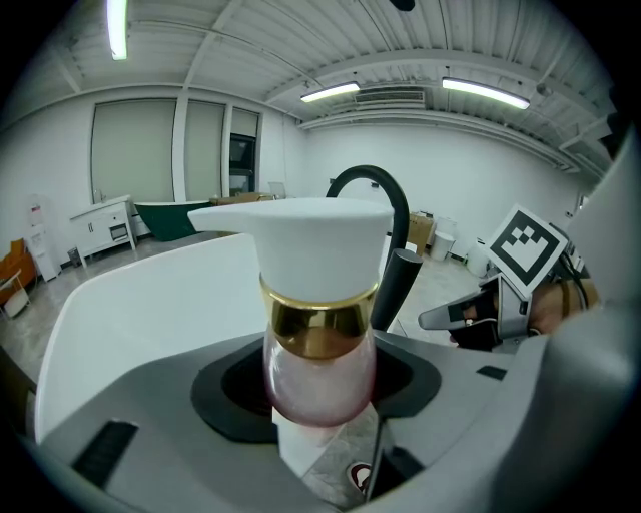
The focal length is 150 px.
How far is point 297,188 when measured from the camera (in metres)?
4.229

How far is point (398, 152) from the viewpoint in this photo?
8.294 ft

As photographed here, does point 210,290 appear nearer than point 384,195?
Yes

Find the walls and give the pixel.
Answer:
(482, 169)

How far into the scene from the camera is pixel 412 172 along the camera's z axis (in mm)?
2510

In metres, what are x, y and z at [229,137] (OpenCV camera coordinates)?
(-1.820, -2.517, 2.361)

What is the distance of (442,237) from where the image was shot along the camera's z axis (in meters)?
2.118

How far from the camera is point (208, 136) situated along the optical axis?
2116 millimetres

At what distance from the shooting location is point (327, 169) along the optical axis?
12.085 feet

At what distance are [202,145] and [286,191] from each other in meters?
2.357

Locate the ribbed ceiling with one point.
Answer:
[299, 39]

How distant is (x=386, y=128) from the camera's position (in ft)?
8.087

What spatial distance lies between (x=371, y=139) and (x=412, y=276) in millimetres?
3914

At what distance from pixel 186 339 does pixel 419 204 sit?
3.692 meters

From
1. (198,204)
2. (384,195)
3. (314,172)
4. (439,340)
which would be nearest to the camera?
(439,340)

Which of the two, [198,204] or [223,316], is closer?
[223,316]

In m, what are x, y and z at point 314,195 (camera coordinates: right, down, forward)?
(-0.081, -1.824, 4.158)

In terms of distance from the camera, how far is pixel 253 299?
2.511 ft

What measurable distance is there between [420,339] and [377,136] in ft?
12.285

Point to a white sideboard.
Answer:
(101, 222)
